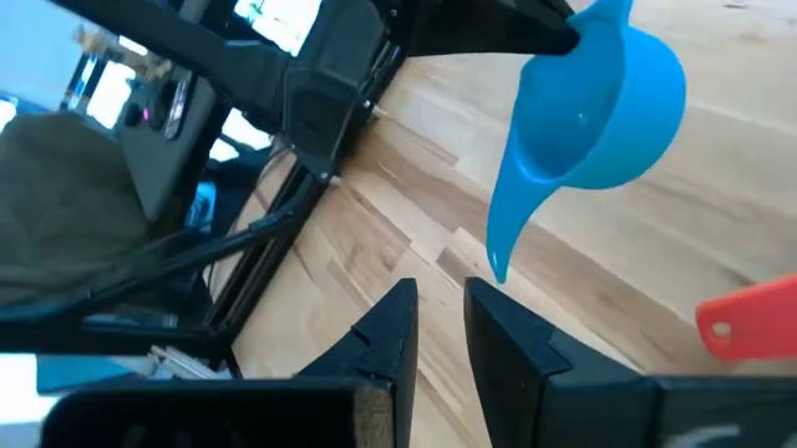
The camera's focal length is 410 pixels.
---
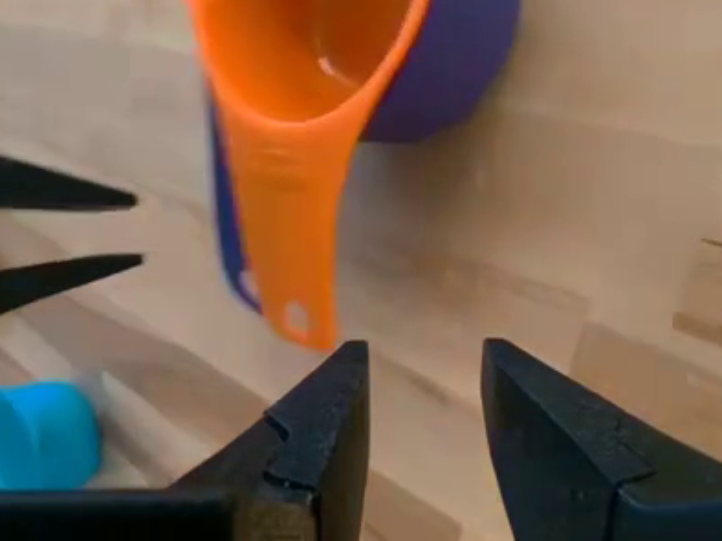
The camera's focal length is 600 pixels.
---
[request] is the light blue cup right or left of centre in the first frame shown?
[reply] Right
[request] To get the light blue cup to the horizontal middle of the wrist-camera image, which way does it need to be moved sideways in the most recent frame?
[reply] Right
